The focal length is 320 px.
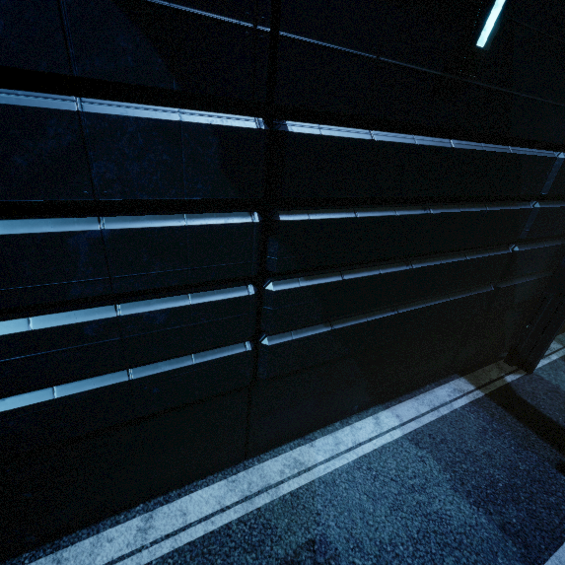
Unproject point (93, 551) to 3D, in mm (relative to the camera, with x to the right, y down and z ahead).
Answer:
(-2841, 4056, 4651)

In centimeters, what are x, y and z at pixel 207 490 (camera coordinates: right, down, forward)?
(-134, 375, 556)

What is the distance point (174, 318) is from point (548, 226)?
8.10 meters

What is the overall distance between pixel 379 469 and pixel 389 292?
3.69 m

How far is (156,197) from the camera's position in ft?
9.98

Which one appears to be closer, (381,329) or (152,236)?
(152,236)

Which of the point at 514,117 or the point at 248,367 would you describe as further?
the point at 514,117

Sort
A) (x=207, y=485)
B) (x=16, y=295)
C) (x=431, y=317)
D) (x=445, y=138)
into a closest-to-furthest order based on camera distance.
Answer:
1. (x=16, y=295)
2. (x=445, y=138)
3. (x=207, y=485)
4. (x=431, y=317)

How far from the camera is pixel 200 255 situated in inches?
138

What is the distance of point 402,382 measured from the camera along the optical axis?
7.65m

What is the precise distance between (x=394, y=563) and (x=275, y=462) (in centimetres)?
249

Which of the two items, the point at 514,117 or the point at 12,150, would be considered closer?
the point at 12,150

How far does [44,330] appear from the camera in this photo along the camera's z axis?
3114 mm

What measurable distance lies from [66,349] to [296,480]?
471cm

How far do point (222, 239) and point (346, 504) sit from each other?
5.26 m

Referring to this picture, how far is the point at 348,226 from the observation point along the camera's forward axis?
4.29m

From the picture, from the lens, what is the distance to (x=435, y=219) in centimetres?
507

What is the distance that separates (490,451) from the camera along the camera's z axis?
22.3 feet

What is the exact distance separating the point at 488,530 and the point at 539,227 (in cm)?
611

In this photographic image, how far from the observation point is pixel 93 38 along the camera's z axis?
2539 millimetres

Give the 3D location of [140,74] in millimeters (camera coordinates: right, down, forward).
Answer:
(-1196, -1749, 2761)

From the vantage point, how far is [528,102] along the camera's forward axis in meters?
5.13

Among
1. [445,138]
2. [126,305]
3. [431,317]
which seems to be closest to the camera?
[126,305]
